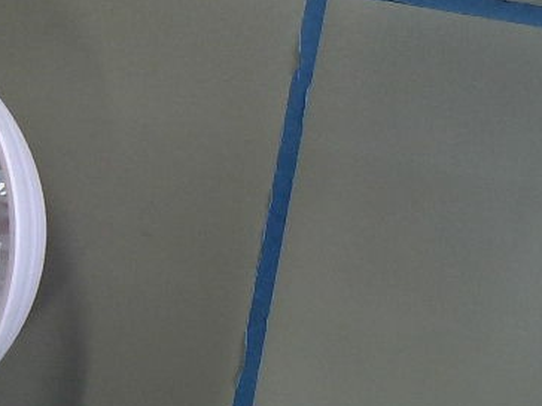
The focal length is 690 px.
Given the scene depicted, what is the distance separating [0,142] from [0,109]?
28 millimetres

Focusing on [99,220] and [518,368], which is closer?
[518,368]

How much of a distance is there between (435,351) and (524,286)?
0.055m

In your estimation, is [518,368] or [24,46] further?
[24,46]

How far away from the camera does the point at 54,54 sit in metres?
0.359

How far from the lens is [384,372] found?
33.6 cm

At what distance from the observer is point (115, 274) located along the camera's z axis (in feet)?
1.155

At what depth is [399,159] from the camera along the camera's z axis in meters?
0.339

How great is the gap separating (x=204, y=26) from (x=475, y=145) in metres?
0.146

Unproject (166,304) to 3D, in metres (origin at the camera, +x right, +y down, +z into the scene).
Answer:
(-0.053, 0.051, 0.349)

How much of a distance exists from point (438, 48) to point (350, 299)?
131 mm

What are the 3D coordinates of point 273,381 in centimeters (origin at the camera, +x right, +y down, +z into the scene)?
(0.1, 9.0, 34.2)

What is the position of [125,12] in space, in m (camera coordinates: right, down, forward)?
(-0.072, -0.094, 0.356)

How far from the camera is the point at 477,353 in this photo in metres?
0.331

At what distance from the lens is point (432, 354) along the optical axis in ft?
1.095

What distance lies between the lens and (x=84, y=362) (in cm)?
35.2

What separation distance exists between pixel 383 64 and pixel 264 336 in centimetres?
14.7

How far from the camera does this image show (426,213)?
1.104 feet

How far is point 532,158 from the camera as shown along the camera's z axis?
332 mm

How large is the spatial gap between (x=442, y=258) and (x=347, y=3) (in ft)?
0.438
